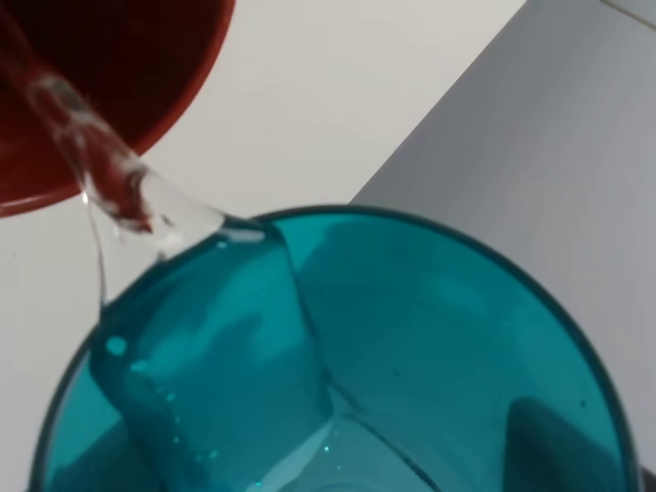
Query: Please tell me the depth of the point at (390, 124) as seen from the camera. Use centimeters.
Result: Around 37.5cm.
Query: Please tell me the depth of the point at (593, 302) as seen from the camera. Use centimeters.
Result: Around 47.9cm.
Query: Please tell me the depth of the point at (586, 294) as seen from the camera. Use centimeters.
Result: Around 48.0cm.
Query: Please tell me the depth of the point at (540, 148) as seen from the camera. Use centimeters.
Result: Around 50.0cm.
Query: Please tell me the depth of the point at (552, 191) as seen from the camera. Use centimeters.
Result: Around 49.4cm.
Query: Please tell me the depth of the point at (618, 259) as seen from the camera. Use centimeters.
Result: Around 48.4cm.
